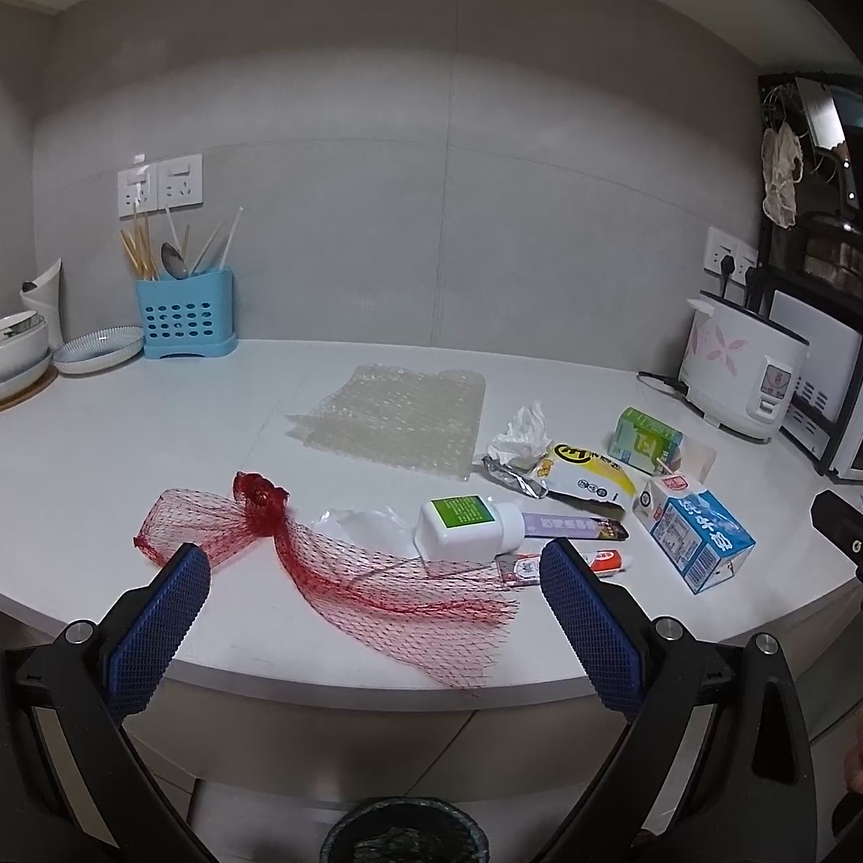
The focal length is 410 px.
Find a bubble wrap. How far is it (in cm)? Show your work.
Pixel: (404, 419)
Edges: (324, 398), (479, 428)
Span in the image = √((479 - 324)² + (428 - 398)²) = 158 px
Actual span ≈ 18.2 cm
Distance = focal length × actual span / span in the image = 410 × 18.2 / 158 = 47.2 cm
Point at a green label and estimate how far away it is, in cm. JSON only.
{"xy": [463, 510], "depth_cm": 25.8}
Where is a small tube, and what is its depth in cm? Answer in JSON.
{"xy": [605, 562], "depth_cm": 24.8}
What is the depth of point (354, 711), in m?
0.250
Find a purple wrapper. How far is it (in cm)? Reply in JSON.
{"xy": [570, 526], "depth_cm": 29.5}
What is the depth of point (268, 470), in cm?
35.3
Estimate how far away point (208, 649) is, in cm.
20.1
